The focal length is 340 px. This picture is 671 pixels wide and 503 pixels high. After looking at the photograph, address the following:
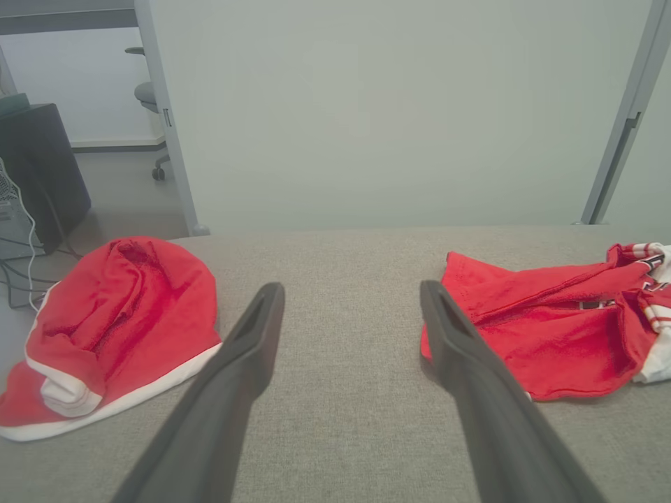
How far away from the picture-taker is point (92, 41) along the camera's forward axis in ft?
7.891

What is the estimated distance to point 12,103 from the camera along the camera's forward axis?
4.044ft

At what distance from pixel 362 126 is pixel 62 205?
1.364 meters

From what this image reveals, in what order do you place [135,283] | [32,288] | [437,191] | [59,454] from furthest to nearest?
[32,288] → [437,191] → [135,283] → [59,454]

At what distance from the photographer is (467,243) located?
1.515 feet

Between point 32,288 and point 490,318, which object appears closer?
point 490,318

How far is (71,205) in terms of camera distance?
1526 mm

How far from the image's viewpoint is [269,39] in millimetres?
677

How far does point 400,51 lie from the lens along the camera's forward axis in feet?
2.232

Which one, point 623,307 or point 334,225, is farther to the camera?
point 334,225

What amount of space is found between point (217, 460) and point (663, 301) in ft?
1.142

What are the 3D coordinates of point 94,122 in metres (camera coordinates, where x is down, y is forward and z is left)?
(-0.964, 2.662, 1.797)

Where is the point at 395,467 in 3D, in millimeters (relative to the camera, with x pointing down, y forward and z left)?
(139, 210, -38)

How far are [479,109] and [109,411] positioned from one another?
0.793 meters

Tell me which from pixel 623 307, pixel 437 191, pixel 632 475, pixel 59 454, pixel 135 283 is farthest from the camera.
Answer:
pixel 437 191

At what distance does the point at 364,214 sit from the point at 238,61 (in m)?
0.417

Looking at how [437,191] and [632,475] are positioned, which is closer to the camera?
[632,475]

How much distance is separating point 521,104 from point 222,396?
84.8 centimetres

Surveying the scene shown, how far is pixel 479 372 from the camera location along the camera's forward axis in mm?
69

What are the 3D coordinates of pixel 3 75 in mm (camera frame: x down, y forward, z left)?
(-1270, 2520, 2391)

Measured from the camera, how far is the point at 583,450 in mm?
209

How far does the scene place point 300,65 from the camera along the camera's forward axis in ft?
2.290

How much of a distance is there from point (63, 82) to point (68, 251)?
1933 millimetres
